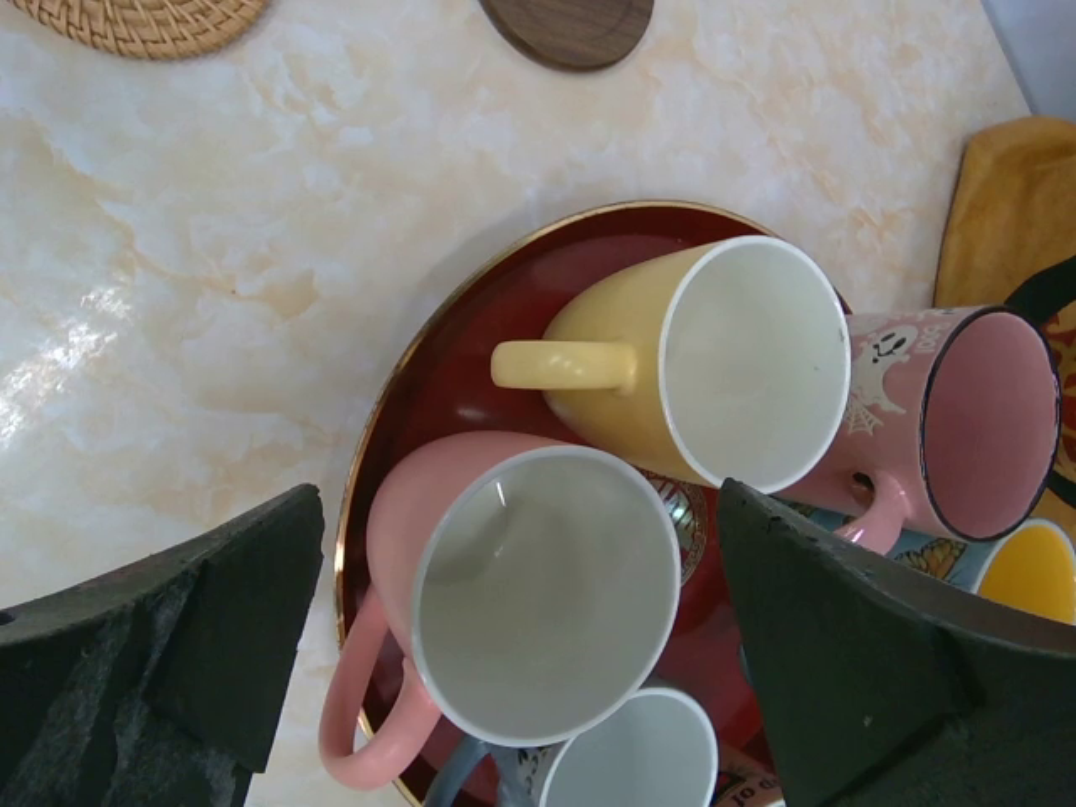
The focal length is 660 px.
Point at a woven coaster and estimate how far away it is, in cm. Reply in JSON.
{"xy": [140, 29], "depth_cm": 21.1}
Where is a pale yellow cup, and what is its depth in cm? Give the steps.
Position in the image: (700, 362)
Edge pixels: (545, 336), (849, 375)
Apparent size = √((849 − 545)² + (375 − 336)²) = 306 px
Real size ≈ 11.2 cm
Distance = focal length × real size ÷ apparent size = 660 × 11.2 ÷ 306 = 24.2 cm
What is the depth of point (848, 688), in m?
0.089
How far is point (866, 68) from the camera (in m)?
0.366
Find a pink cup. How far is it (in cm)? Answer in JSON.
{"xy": [525, 553], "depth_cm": 25.7}
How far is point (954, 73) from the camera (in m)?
0.399
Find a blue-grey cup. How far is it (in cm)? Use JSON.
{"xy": [648, 755], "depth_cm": 23.4}
